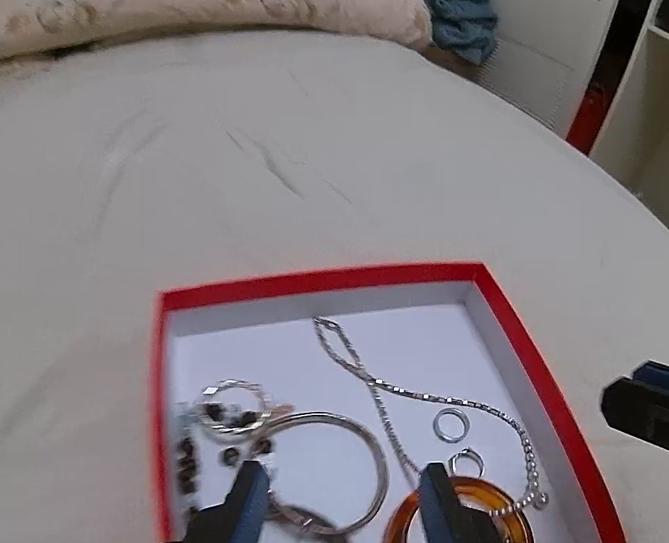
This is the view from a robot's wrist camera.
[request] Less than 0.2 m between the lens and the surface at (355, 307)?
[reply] no
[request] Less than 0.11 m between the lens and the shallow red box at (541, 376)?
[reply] no
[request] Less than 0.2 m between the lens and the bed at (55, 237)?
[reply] no
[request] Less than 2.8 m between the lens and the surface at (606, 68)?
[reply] yes
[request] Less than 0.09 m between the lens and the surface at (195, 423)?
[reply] no
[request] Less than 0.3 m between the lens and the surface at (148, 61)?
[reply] no
